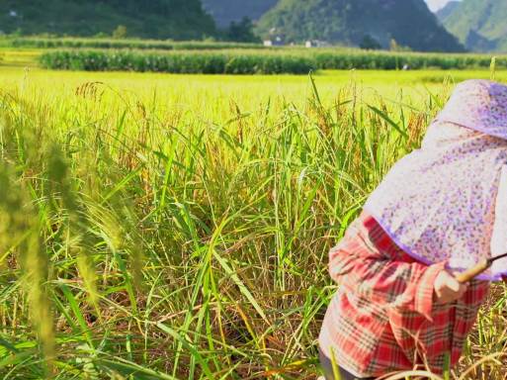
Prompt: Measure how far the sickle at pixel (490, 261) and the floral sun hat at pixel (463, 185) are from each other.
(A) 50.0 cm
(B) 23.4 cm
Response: A

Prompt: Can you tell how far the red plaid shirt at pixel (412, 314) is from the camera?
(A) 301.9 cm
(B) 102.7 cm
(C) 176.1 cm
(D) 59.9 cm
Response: A

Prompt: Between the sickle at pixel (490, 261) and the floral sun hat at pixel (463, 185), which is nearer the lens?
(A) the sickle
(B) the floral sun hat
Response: A

